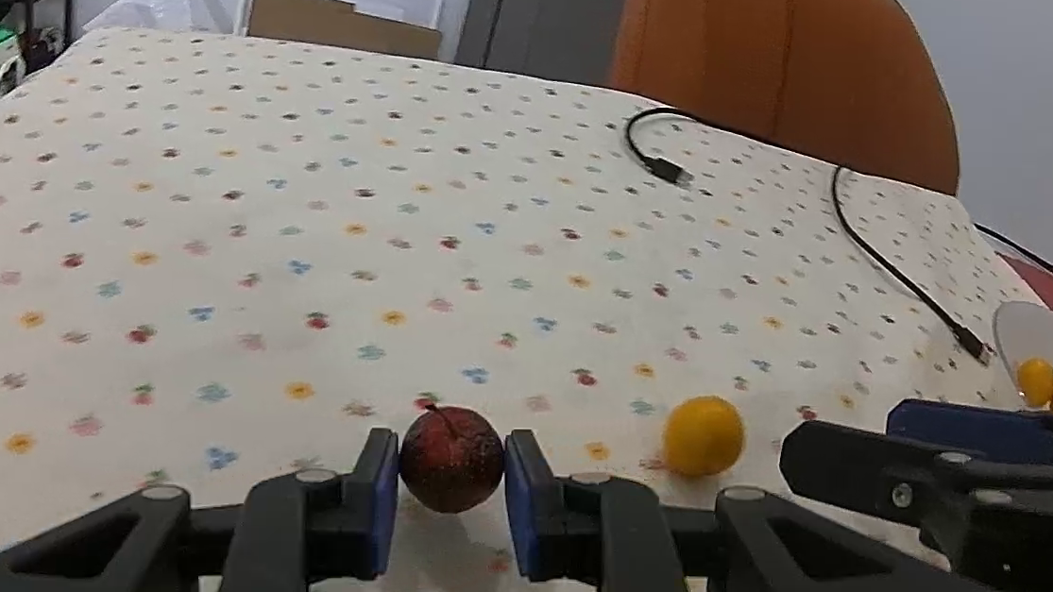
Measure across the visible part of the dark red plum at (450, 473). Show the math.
Actual size ≈ 2.3 cm
Edges: (446, 514), (457, 406)
Apparent size = √((457 − 446)² + (514 − 406)²) = 109 px
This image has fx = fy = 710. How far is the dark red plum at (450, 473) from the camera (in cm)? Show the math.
Distance from the camera = focal length × actual size / apparent size = 710 × 2.3 / 109 = 15.0 cm
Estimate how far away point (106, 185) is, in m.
0.257
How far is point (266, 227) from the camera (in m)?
0.257
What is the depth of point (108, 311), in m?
0.201
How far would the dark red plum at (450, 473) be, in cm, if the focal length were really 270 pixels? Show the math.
Distance from the camera = focal length × actual size / apparent size = 270 × 2.3 / 109 = 5.7 cm
